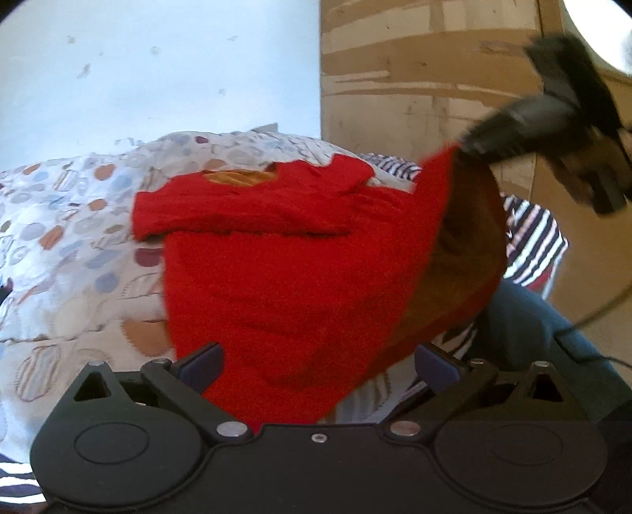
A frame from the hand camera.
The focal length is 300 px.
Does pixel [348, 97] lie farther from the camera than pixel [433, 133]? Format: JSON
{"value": true}

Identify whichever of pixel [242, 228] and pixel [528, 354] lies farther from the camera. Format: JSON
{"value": "pixel [242, 228]"}

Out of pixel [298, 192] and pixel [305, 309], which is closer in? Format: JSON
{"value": "pixel [305, 309]"}

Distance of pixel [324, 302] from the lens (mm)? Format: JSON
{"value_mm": 253}

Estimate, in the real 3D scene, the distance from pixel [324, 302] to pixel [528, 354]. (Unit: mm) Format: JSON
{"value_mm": 242}

